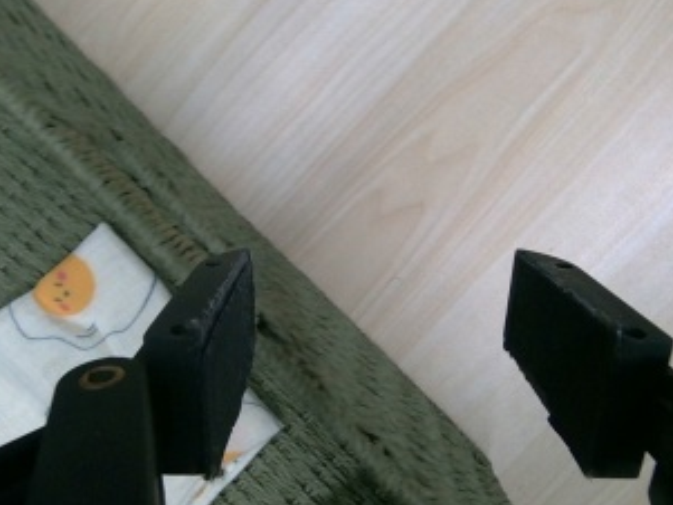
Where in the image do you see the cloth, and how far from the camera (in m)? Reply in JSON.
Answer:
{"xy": [50, 345], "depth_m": 0.248}

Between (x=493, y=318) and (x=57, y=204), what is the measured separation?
24.3cm

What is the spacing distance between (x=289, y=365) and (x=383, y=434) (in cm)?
4.3

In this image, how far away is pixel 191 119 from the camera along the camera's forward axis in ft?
0.857

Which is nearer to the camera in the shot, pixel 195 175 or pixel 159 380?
pixel 159 380

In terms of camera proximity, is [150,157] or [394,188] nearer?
[150,157]

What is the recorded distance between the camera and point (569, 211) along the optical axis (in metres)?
0.251

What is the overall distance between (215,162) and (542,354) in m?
0.212

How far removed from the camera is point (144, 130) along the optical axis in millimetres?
235

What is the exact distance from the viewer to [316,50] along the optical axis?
255mm

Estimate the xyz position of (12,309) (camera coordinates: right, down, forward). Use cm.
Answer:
(-16.6, 2.9, 24.8)

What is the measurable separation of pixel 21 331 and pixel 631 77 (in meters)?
0.338

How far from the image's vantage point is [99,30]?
0.262 m

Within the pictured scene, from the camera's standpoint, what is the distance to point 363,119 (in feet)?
0.838

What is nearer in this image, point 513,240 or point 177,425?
point 177,425

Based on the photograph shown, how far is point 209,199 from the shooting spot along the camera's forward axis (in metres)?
0.229

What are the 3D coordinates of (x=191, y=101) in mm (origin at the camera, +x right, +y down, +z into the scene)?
(-78, -81, 261)

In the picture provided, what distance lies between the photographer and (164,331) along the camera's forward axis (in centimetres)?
7.0
